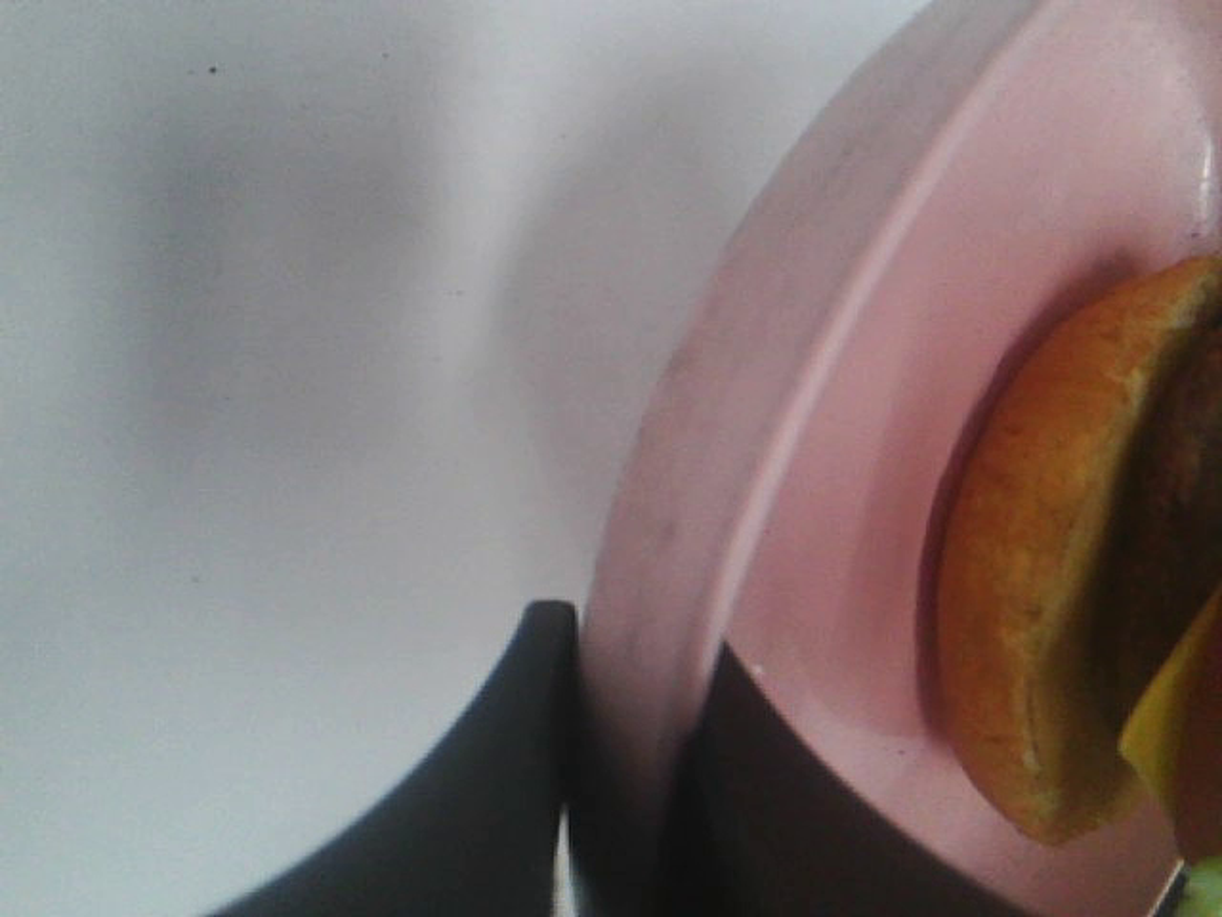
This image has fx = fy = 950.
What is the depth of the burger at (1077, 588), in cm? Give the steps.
True size ≈ 8.3 cm
Edges: (1077, 310), (1077, 835)
Size in the image = 835 − 310 = 525 px
Depth = focal length × true size ÷ size in the image = 950 × 8.3 ÷ 525 = 15.0 cm
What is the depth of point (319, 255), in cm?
15.5
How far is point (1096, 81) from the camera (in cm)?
13.5
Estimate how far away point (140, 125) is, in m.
0.14
